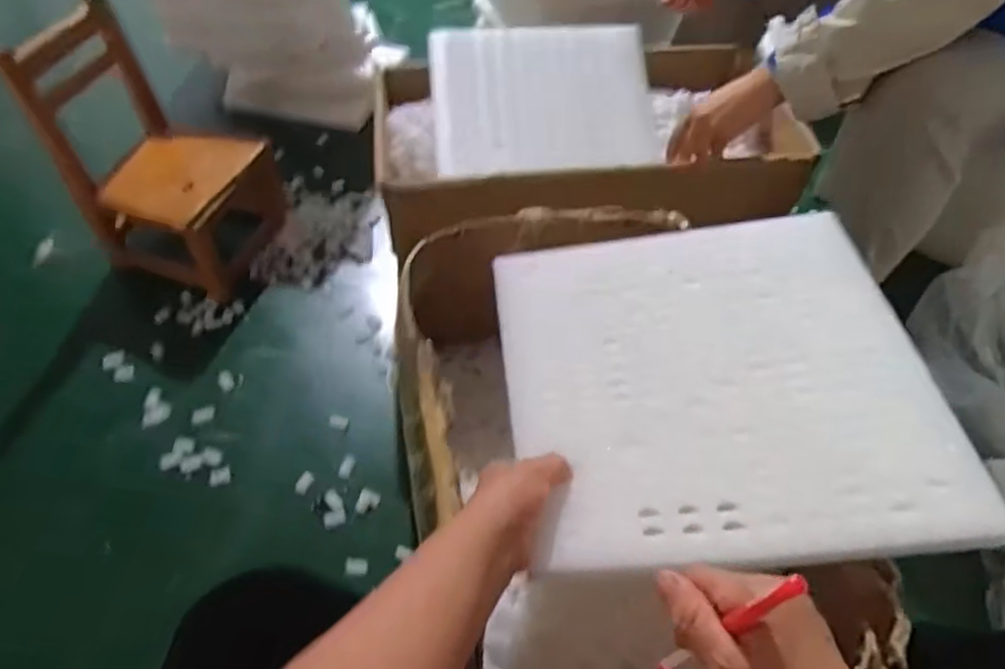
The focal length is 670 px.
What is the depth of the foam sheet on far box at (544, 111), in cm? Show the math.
Endpoints: (431, 101), (651, 101)
Real size ≈ 35.0 cm
Apparent size = 651 − 431 = 220 px
Distance from the camera = focal length × real size ÷ apparent size = 670 × 35.0 ÷ 220 = 106.6 cm
